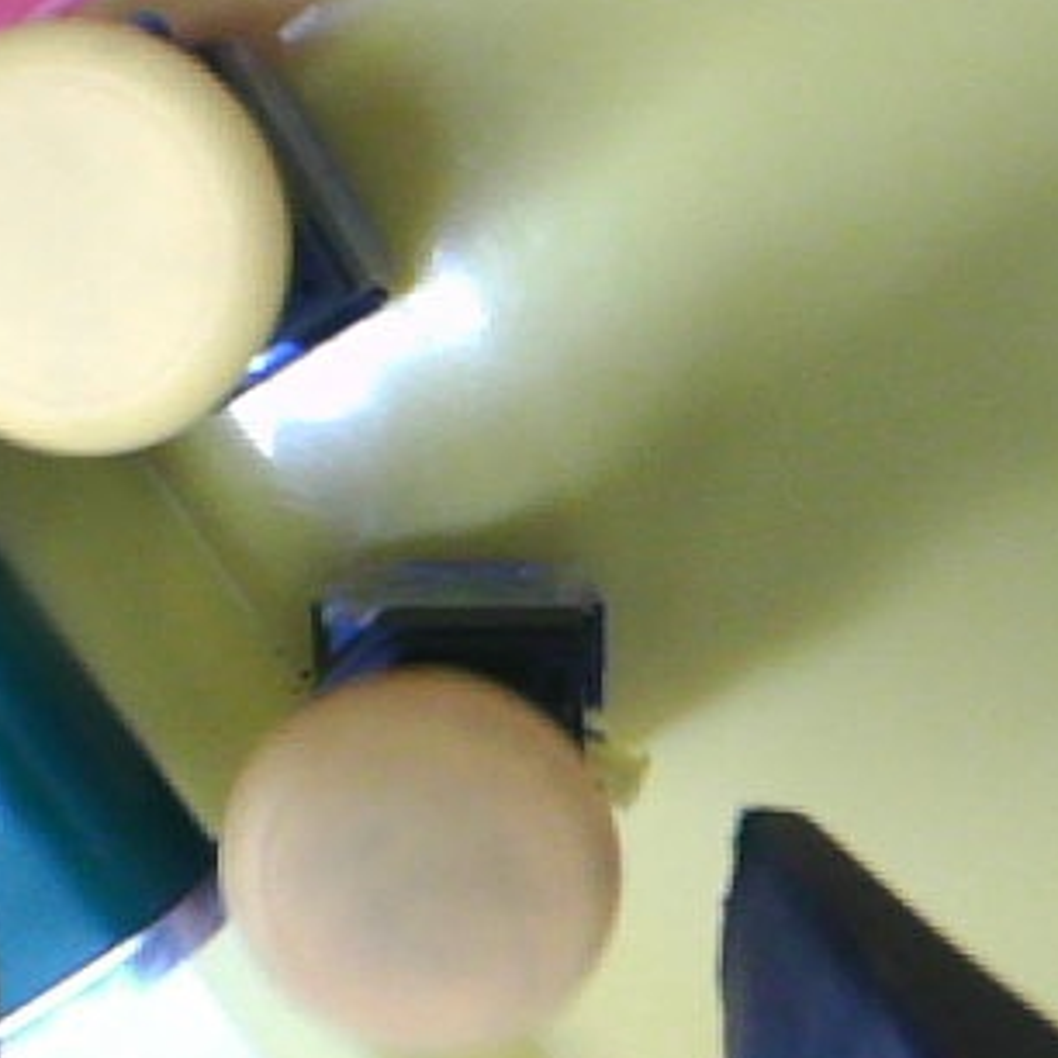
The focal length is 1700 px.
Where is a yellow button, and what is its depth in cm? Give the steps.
Location: (77, 219)
Endpoints: (77, 22), (77, 451)
Size in pixels = 451 − 22 = 429 px
Actual size ≈ 3.9 cm
Depth = focal length × actual size / size in pixels = 1700 × 3.9 / 429 = 15.5 cm
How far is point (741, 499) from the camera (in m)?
0.23
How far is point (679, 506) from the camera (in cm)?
22.8
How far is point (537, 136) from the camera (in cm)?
22.3
